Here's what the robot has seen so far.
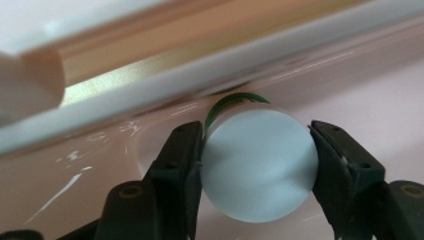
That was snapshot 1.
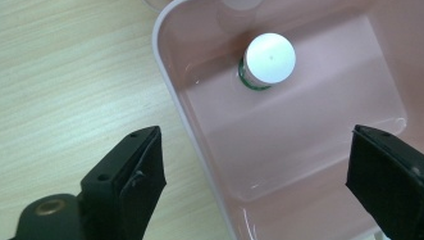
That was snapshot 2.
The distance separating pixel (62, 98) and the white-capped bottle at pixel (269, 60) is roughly 19.3 cm.
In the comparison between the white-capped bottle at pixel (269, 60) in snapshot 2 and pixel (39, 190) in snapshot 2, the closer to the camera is the white-capped bottle at pixel (269, 60) in snapshot 2.
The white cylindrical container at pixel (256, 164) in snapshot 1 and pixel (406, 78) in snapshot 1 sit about 12.0 cm from each other.
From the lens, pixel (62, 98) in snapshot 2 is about 26.7 cm away.
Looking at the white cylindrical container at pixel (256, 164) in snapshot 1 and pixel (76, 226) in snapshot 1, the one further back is pixel (76, 226) in snapshot 1.
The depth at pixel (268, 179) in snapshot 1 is 9.0 cm.
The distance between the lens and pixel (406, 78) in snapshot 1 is 15.1 cm.
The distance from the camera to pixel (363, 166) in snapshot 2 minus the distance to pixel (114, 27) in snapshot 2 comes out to -18.0 cm.
